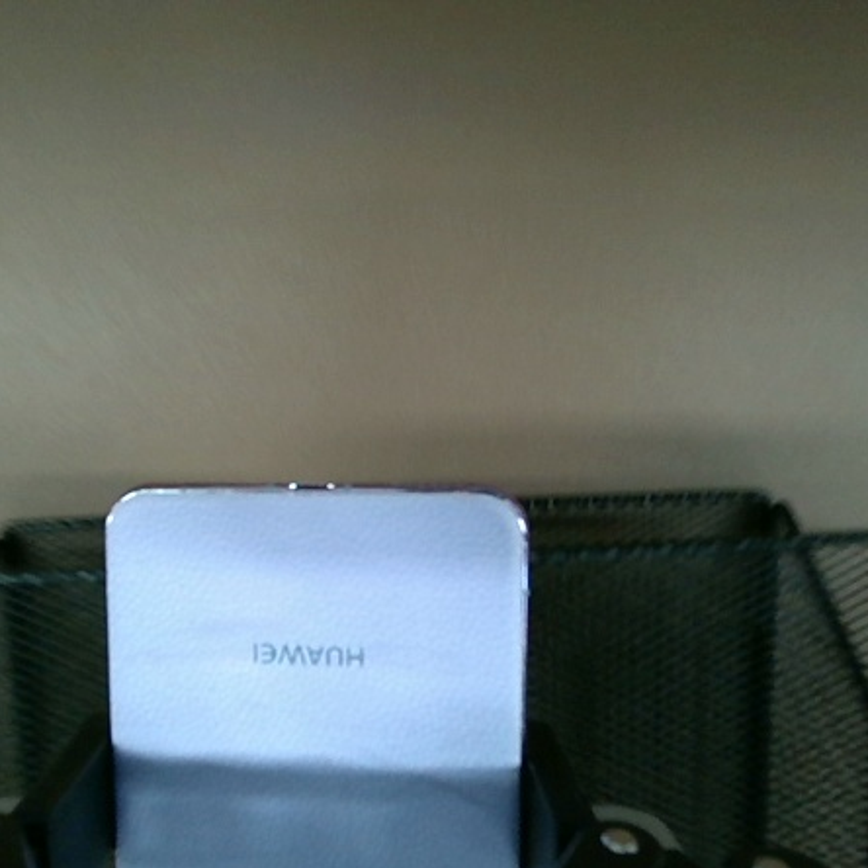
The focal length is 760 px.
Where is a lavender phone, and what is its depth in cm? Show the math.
Position in the image: (317, 644)
Edges: (112, 712), (522, 712)
Apparent span = 522 - 112 = 410 px
True span ≈ 7.2 cm
Depth = focal length × true span / apparent span = 760 × 7.2 / 410 = 13.3 cm
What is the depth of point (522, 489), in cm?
23.6
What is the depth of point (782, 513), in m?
0.234
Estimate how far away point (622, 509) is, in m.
0.237
